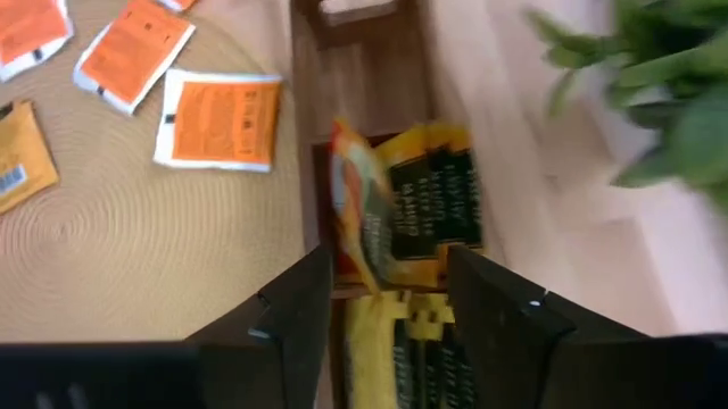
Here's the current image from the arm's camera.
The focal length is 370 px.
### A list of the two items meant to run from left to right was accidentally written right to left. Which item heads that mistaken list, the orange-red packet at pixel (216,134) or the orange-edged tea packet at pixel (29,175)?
the orange-red packet

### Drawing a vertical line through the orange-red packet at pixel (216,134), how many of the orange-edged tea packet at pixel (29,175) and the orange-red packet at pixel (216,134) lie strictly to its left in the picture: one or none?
one

